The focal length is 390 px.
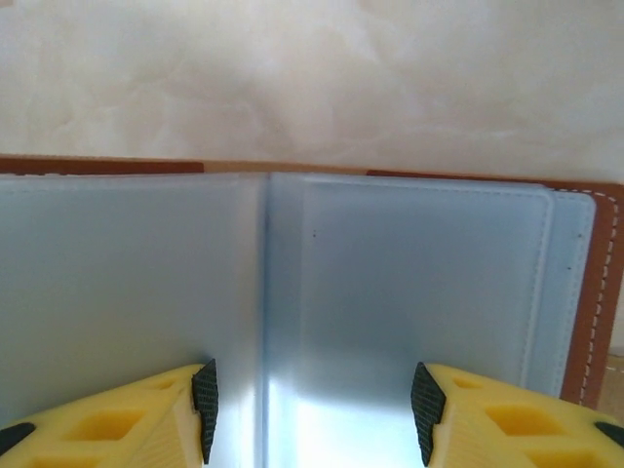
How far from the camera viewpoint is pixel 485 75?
3.37 inches

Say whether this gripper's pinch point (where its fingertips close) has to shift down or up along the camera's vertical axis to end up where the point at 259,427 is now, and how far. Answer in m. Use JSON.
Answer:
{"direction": "down", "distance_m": 0.018}

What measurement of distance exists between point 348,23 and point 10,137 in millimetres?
105

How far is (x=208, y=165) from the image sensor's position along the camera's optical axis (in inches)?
4.07

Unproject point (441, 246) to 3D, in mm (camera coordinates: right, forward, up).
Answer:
(30, 89, -2)

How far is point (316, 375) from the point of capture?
0.330 feet

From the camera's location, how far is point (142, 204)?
8.0 centimetres

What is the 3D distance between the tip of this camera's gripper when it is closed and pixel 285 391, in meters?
0.015

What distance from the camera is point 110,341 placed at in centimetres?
8.1

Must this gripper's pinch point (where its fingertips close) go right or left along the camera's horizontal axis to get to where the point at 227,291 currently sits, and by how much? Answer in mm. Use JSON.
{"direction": "left", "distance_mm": 21}

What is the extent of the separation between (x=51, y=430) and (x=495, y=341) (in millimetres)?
93

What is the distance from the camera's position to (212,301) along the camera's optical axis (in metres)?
0.091

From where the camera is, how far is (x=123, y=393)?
0.075 m

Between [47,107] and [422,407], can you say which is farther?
[47,107]

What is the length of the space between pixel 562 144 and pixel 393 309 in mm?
53

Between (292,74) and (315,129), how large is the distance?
0.014 metres

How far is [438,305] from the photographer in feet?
0.301

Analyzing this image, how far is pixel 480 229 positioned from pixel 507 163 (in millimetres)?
17

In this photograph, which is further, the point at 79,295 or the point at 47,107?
the point at 47,107

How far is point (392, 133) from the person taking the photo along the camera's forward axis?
0.092 metres

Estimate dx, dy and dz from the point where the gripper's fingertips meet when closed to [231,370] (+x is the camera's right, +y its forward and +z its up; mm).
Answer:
(-21, 5, 1)

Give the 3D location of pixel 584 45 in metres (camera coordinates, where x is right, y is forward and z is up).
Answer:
(0.058, 0.081, 0.041)

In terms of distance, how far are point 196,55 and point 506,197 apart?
0.084 m

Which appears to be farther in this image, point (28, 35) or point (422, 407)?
point (28, 35)

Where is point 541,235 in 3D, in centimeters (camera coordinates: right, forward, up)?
(5.2, 8.6, 0.1)
